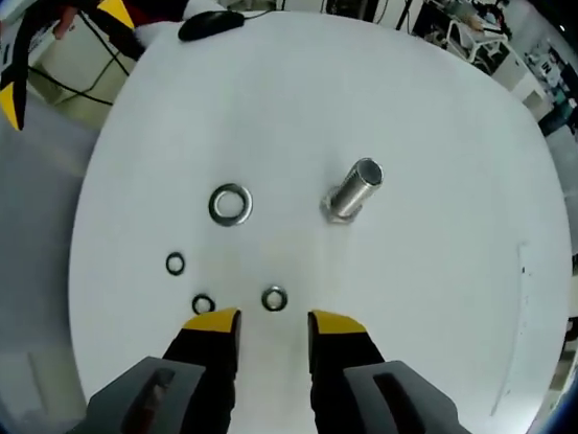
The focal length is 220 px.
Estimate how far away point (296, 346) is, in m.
0.14
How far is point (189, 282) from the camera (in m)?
0.16
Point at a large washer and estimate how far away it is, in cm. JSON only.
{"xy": [212, 205], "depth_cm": 17.6}
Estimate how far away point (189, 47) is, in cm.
24.9
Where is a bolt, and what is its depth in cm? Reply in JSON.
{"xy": [353, 190], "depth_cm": 12.5}
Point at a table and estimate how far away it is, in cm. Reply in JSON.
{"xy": [424, 86], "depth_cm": 22.1}
